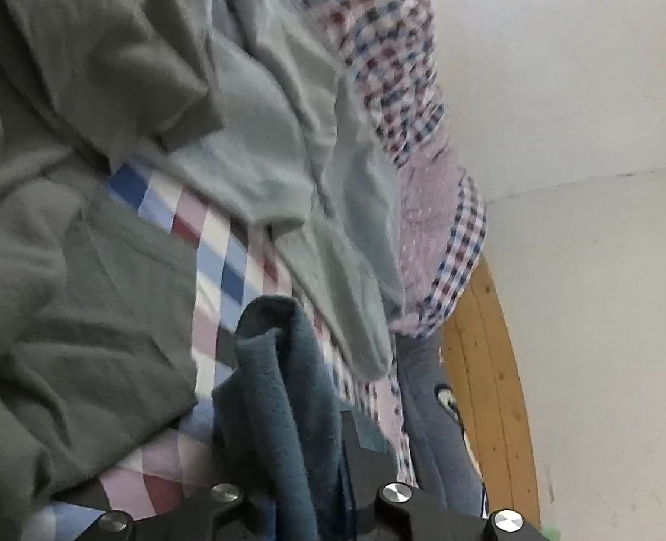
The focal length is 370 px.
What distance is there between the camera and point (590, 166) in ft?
4.693

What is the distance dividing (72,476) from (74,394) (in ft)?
0.091

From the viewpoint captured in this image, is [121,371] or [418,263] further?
[418,263]

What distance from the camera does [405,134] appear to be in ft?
2.755

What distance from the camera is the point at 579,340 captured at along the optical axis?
1180 mm

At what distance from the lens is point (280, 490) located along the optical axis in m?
0.075

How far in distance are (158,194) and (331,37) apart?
1.493 feet

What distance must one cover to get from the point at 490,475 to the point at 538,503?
21.5 cm

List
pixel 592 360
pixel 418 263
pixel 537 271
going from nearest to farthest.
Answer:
1. pixel 418 263
2. pixel 592 360
3. pixel 537 271

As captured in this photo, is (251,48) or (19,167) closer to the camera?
(19,167)

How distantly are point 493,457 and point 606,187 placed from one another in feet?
4.734

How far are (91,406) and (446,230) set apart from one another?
0.911 m

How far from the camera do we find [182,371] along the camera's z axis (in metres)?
0.160

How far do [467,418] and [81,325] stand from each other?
4.133ft

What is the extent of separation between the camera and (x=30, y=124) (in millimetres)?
85

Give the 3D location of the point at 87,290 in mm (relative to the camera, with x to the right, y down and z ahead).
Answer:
(-90, 4, 114)

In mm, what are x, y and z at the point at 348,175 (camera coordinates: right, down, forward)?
(27, -162, 607)

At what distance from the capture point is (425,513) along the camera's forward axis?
2.55 inches

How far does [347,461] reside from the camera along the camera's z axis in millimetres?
87

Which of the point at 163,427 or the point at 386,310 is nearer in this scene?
the point at 163,427

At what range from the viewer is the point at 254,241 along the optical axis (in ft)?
0.943

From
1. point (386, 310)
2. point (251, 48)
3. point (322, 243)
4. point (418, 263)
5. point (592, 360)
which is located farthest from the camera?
point (592, 360)

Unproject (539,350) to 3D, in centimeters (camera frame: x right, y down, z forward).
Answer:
(79.8, 27.5, 121.9)
